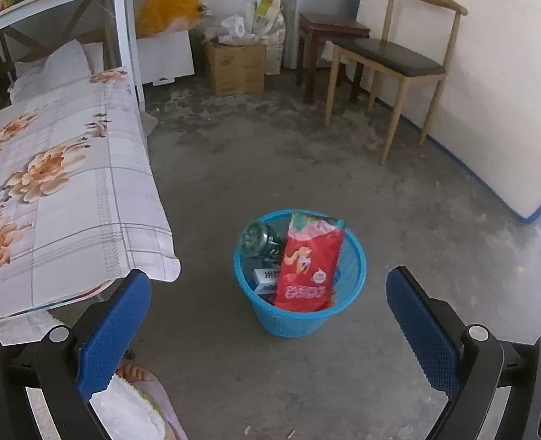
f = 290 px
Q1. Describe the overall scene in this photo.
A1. A gripper with two blue-padded fingers is held over a bare grey floor in a cluttered room, facing a round container with items inside. A table or bed-like surface with a floral checked cover is on the left, and a wooden chair with a dark seat stands near a white wall on the right. Cardboard boxes, bags and a wooden stool are in the background.

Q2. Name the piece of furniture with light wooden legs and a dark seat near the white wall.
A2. A chair

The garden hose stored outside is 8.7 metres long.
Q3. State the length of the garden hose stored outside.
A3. The garden hose is 8.7 metres long.

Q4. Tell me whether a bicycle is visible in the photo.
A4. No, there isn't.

Q5. camera to point (413, 219) longer than camera to the red snack bag near (309, 265)? (Y/N)
A5. Y

Q6. Distance from camera: which is greater, the point near (267, 277) or point (212, 104)?
A6. point (212, 104)

